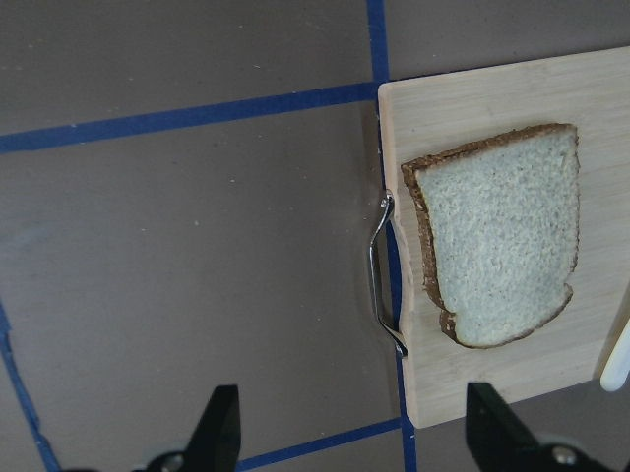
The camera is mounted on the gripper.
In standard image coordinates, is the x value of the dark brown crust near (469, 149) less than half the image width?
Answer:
no
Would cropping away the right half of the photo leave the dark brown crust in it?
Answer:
no
